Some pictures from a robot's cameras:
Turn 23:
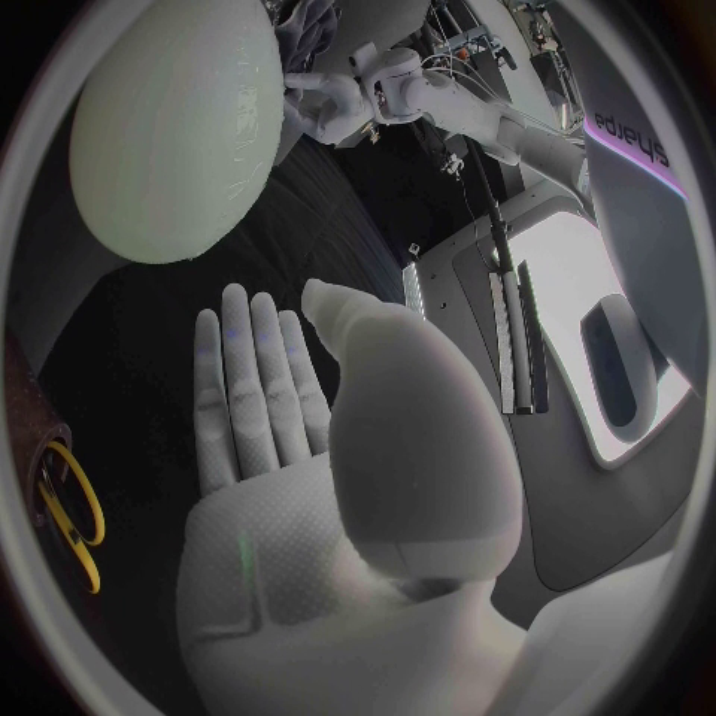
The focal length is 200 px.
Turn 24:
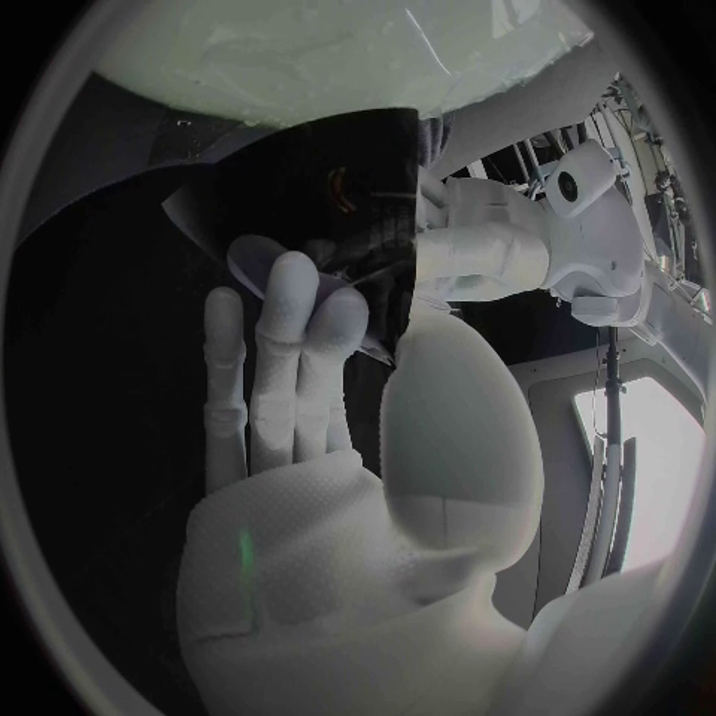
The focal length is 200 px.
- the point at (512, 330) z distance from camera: 2.1 metres
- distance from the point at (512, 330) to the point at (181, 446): 3.1 metres
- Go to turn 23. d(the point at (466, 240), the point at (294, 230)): 2.2 metres
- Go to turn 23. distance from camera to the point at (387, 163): 2.1 metres
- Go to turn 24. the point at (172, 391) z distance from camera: 0.3 metres
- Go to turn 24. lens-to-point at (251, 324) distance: 0.5 metres
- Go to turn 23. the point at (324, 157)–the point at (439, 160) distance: 1.3 metres
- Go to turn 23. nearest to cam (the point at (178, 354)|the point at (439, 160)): The point at (178, 354)
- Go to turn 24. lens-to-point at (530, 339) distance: 2.0 metres
